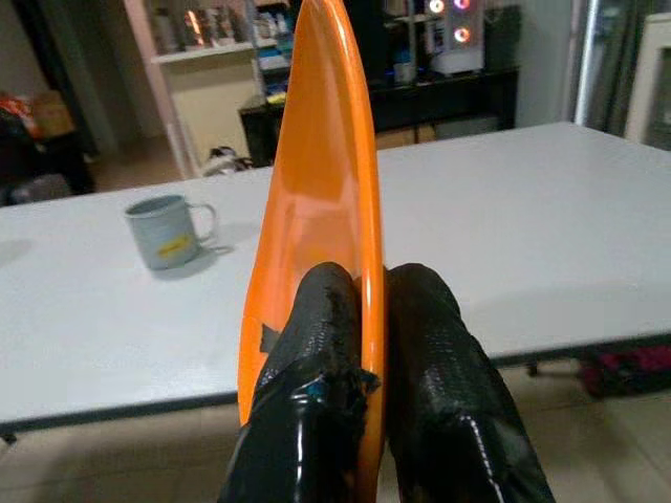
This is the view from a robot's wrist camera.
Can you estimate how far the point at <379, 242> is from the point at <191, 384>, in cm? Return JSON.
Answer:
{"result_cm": 31.4}
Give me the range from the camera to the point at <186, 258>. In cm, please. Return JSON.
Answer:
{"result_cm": 53.8}
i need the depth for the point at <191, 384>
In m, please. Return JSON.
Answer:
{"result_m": 0.340}
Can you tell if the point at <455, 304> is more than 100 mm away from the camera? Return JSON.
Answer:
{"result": false}
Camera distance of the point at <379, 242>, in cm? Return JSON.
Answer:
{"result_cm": 7.3}
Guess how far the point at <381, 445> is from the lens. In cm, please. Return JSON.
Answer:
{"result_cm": 6.2}
